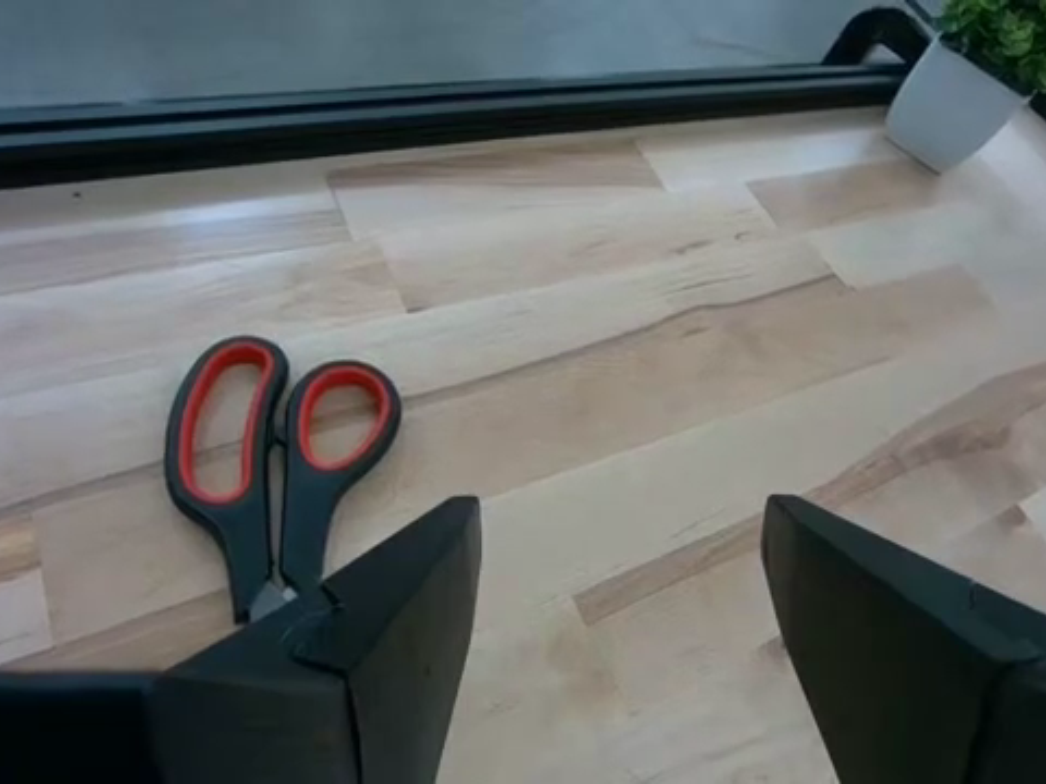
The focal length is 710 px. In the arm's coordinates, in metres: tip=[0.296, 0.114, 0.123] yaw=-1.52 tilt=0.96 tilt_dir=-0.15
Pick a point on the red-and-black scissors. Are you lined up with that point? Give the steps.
Red-and-black scissors: pixel (232, 512)
Where the gripper would land if it went straight down: (476, 693)
Gap right in the image ≈ -0.083 m
Gap up in the image ≈ 0.047 m
Image right, in the arm's axes = (cos(yaw), sin(yaw)) = (cos(-1.52), sin(-1.52)) = (0.051, -0.999)
Image up, in the arm's axes = (-sin(yaw), cos(yaw)) = (0.999, 0.051)
Move = gap right × image right + gap up × image up = -0.083 × (0.051, -0.999) + 0.047 × (0.999, 0.051) = (0.043, 0.085) m
Target = tip + move = (0.296, 0.114) + (0.043, 0.085) = (0.339, 0.199) m
Length of the move = √(0.043² + 0.085²) = 0.095 m
Lined up (within 0.02 m)? 0.095 ≥ 0.02, so no
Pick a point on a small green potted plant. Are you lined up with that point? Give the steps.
Small green potted plant: pixel (1016, 44)
Where the gripper would land if it went straight down: (476, 693)
Gap right in the image ≈ 0.270 m
Gap up in the image ≈ 0.345 m
Image right, in the arm's axes = (cos(yaw), sin(yaw)) = (cos(-1.52), sin(-1.52)) = (0.051, -0.999)
Image up, in the arm's axes = (-sin(yaw), cos(yaw)) = (0.999, 0.051)
Move = gap right × image right + gap up × image up = 0.270 × (0.051, -0.999) + 0.345 × (0.999, 0.051) = (0.358, -0.252) m
Target = tip + move = (0.296, 0.114) + (0.358, -0.252) = (0.654, -0.138) m
Length of the move = √(0.358² + (-0.252)²) = 0.438 m
Lined up (within 0.02 m)? 0.438 ≥ 0.02, so no
